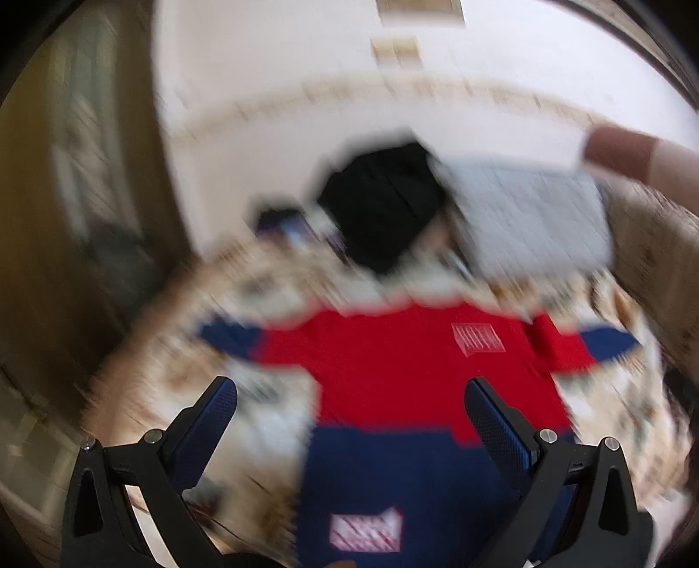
(1) I need the actual distance from the sweater at pixel 402,372 to the white label at pixel 365,529, not the on-screen one.
[A] 10 in
[B] 21 in
Solution: [A]
(2) Say how far the surface at 496,213 is from the surface at 386,332.
[A] 33 in
[B] 4 in
[C] 17 in
[D] 9 in
Solution: [C]
(3) Depth estimate for the surface at 386,332, please.
[A] 60 in
[B] 104 in
[C] 20 in
[D] 35 in
Solution: [C]
(4) What's the z-distance of the sweater at pixel 402,372 from the camera?
[A] 12 in
[B] 17 in
Solution: [B]
(5) Say which is nearer to the lens: the surface at 486,403 or the white label at pixel 365,529.
[A] the white label at pixel 365,529
[B] the surface at 486,403
Solution: [B]
(6) Which is the more distant of the surface at 496,213 and the surface at 421,137?
[A] the surface at 496,213
[B] the surface at 421,137
Solution: [B]
